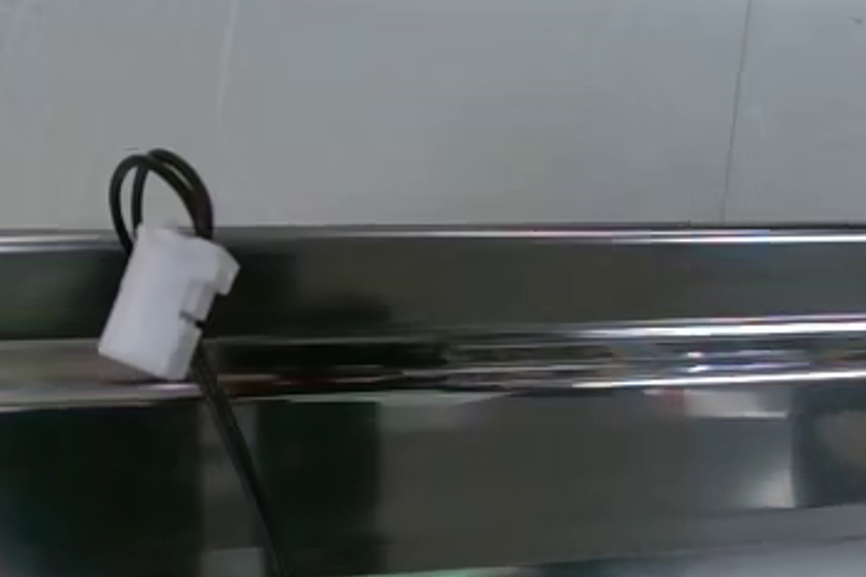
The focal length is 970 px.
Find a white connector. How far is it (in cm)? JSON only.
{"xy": [164, 297], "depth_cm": 9.9}
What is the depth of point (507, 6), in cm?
13.2
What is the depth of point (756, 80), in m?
0.141
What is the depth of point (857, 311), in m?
0.127
